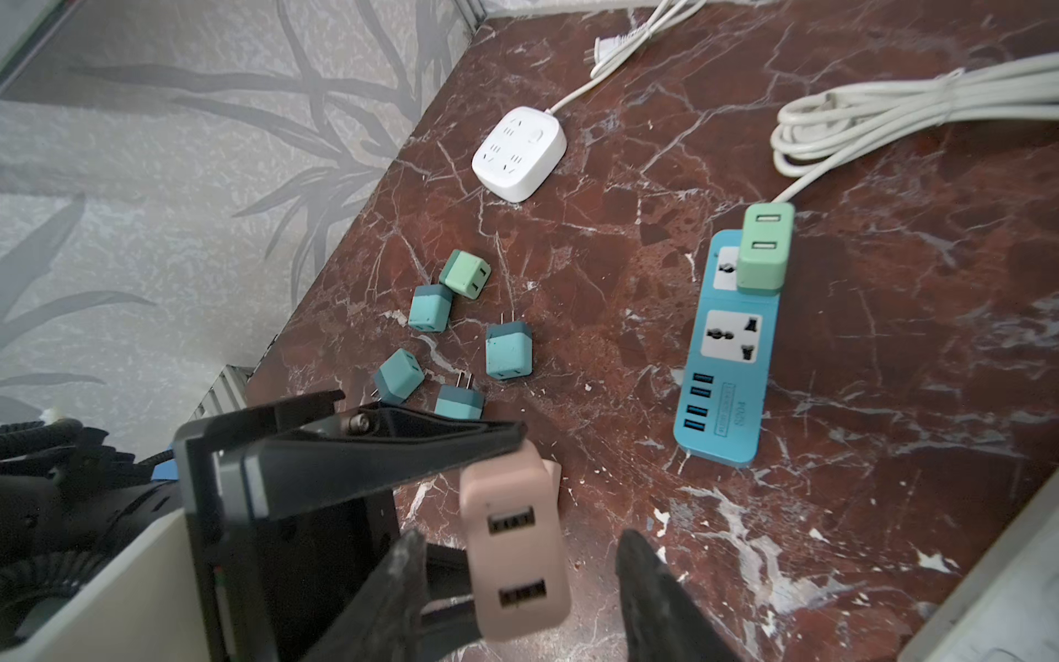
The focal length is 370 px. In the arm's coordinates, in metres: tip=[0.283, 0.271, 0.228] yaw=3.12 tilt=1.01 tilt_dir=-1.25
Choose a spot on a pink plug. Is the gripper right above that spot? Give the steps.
Pink plug: at (513, 545)
Going straight down, the gripper lands at: (518, 546)
Gap right in the picture ≈ -0.001 m
Gap up in the picture ≈ 0.001 m
Picture right, in the arm's axes = (cos(yaw), sin(yaw)) = (cos(3.12), sin(3.12)) = (-1.000, 0.022)
Picture up, in the arm's axes = (-sin(yaw), cos(yaw)) = (-0.022, -1.000)
Move = gap right × picture right + gap up × picture up = -0.001 × (-1.000, 0.022) + 0.001 × (-0.022, -1.000) = (0.001, -0.001) m
Target = tip + move = (0.283, 0.271) + (0.001, -0.001) = (0.284, 0.270) m
Length of the move = √(0.001² + (-0.001)²) = 0.001 m
Lined up (within 0.02 m)? 0.001 < 0.02, so yes
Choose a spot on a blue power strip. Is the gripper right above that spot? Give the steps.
Blue power strip: at (728, 367)
Going straight down, the gripper lands at: (518, 546)
Gap right in the picture ≈ 0.071 m
Gap up in the picture ≈ 0.096 m
Picture right, in the arm's axes = (cos(yaw), sin(yaw)) = (cos(3.12), sin(3.12)) = (-1.000, 0.022)
Picture up, in the arm's axes = (-sin(yaw), cos(yaw)) = (-0.022, -1.000)
Move = gap right × picture right + gap up × picture up = 0.071 × (-1.000, 0.022) + 0.096 × (-0.022, -1.000) = (-0.073, -0.094) m
Target = tip + move = (0.283, 0.271) + (-0.073, -0.094) = (0.210, 0.177) m
Length of the move = √((-0.073)² + (-0.094)²) = 0.119 m
Lined up (within 0.02 m)? 0.119 ≥ 0.02, so no
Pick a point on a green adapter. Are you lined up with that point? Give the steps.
Green adapter: at (765, 252)
Going straight down, the gripper lands at: (518, 546)
Gap right in the picture ≈ 0.102 m
Gap up in the picture ≈ 0.143 m
Picture right, in the arm's axes = (cos(yaw), sin(yaw)) = (cos(3.12), sin(3.12)) = (-1.000, 0.022)
Picture up, in the arm's axes = (-sin(yaw), cos(yaw)) = (-0.022, -1.000)
Move = gap right × picture right + gap up × picture up = 0.102 × (-1.000, 0.022) + 0.143 × (-0.022, -1.000) = (-0.105, -0.141) m
Target = tip + move = (0.283, 0.271) + (-0.105, -0.141) = (0.178, 0.130) m
Length of the move = √((-0.105)² + (-0.141)²) = 0.176 m
Lined up (within 0.02 m)? 0.176 ≥ 0.02, so no
